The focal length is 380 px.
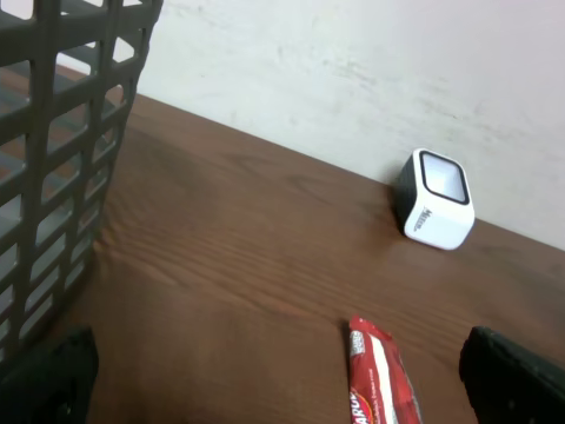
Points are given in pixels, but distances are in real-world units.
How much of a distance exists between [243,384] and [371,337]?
0.371ft

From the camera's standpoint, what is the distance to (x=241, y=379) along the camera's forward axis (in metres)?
0.264

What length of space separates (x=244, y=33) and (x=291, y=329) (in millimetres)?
405

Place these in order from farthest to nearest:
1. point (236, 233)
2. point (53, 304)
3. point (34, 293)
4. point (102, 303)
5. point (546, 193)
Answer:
point (546, 193), point (236, 233), point (102, 303), point (53, 304), point (34, 293)

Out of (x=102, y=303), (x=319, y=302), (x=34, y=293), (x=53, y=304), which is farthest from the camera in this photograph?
(x=319, y=302)

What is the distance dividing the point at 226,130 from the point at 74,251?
0.392 m

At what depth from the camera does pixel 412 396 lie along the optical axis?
0.281 metres

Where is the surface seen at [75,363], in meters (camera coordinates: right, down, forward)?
(-0.051, 0.037, 0.093)

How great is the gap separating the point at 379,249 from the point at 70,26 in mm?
410

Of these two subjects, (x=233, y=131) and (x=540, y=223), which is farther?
(x=540, y=223)

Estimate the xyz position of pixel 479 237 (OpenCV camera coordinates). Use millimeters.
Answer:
(307, 39, 596)

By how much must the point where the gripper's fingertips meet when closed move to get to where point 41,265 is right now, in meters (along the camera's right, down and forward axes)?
(-0.114, -0.008, 0.086)

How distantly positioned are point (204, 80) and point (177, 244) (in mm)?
309

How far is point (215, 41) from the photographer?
532mm

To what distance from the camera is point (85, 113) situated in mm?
152

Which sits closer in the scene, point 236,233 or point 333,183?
point 236,233

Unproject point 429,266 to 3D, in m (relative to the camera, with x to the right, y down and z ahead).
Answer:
(0.181, 0.068, 0.474)

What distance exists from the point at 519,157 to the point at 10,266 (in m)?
0.658

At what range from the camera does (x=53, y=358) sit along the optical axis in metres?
0.081

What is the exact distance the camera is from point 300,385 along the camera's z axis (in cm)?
27.7

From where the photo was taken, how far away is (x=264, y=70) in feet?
1.796

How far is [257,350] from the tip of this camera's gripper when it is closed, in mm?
206

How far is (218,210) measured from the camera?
1.348ft

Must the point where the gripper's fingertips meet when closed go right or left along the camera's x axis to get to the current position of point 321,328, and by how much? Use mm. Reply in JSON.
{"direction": "right", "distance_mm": 36}

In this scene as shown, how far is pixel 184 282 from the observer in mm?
315

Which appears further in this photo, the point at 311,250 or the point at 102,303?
the point at 311,250

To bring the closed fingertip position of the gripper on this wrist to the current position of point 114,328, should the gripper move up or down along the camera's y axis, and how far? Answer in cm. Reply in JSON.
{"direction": "down", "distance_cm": 4.6}
